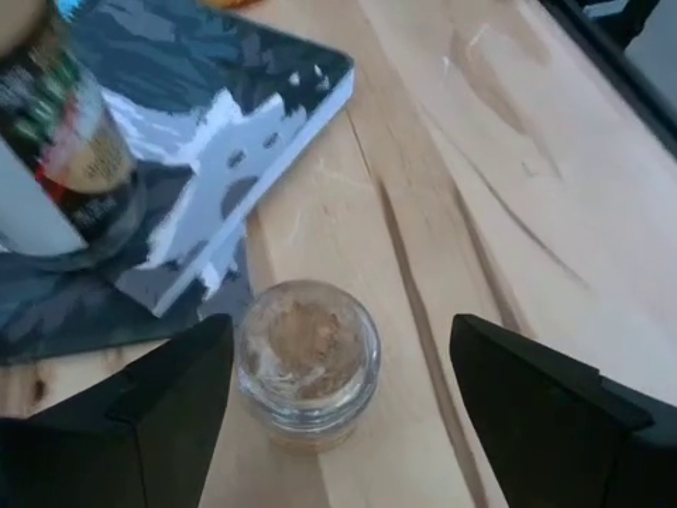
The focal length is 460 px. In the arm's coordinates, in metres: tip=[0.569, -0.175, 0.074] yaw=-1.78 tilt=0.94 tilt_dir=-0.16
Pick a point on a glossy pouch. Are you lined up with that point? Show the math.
Glossy pouch: pixel (213, 155)
Spot straight below the gripper: (329, 410)
Gap right in the image: about -0.045 m
Gap up in the image: about 0.103 m
Image right, in the arm's axes = (cos(yaw), sin(yaw)) = (cos(-1.78), sin(-1.78)) = (-0.208, -0.978)
Image up, in the arm's axes = (-sin(yaw), cos(yaw)) = (0.978, -0.208)
Move = gap right * image right + gap up * image up = -0.045 * (-0.208, -0.978) + 0.103 * (0.978, -0.208) = (0.110, 0.023) m
New position = tip + move = (0.569, -0.175) + (0.110, 0.023) = (0.679, -0.152) m
Distance to move = sqrt(0.110^2 + 0.023^2) = 0.112 m
Lined up (within 0.02 m)? 0.112 >= 0.02, so no
